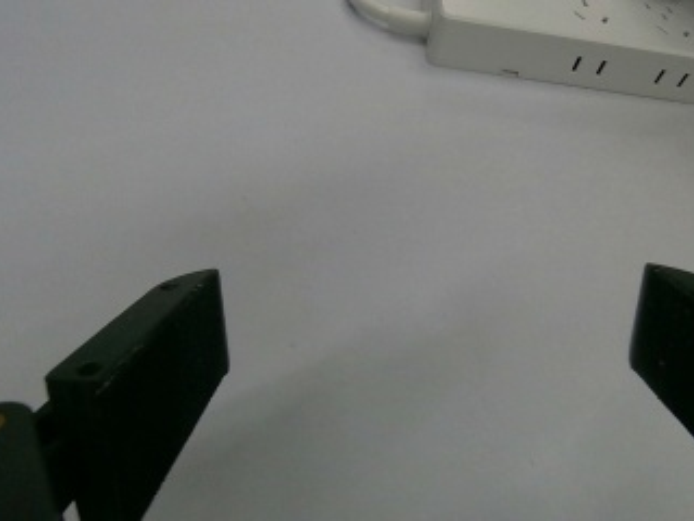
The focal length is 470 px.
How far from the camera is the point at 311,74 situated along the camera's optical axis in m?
0.212

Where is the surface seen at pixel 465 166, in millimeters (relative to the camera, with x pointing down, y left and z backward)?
(-38, -48, -188)

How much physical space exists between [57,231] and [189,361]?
100mm

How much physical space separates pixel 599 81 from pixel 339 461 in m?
0.216

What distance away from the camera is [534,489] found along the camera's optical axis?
121mm

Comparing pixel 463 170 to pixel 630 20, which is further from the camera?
pixel 630 20

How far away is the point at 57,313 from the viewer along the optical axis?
0.138 meters

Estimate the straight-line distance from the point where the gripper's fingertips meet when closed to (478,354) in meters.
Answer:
0.043

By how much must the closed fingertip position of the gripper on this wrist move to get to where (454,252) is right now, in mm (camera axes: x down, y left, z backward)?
(-10, -20, -50)

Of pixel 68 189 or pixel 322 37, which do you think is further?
pixel 322 37

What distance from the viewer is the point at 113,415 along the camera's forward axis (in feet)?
0.207

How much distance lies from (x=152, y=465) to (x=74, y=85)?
0.176 metres

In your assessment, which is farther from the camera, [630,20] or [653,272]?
[630,20]

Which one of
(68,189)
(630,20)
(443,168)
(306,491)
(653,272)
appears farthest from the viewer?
(630,20)

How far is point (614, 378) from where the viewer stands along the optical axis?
141 millimetres

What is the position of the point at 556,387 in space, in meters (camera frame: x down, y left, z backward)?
(0.038, -0.063, -0.138)

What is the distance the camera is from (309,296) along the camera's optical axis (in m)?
0.148

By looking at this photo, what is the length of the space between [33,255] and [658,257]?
21.4cm

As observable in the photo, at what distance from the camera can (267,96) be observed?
0.200 m

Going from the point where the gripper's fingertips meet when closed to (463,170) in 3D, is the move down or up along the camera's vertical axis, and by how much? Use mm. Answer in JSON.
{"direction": "up", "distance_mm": 44}

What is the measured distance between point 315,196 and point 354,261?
0.031 m

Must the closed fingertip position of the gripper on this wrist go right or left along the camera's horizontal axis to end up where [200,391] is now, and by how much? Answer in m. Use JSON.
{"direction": "left", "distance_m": 0.044}

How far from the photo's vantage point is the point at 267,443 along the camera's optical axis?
0.402 ft

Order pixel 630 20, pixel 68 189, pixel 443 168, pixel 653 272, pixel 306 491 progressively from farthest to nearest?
pixel 630 20 → pixel 443 168 → pixel 68 189 → pixel 306 491 → pixel 653 272

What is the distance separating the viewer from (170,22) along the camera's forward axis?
22.4 centimetres

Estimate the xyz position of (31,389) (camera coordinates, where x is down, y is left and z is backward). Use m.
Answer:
(0.033, 0.081, -0.126)
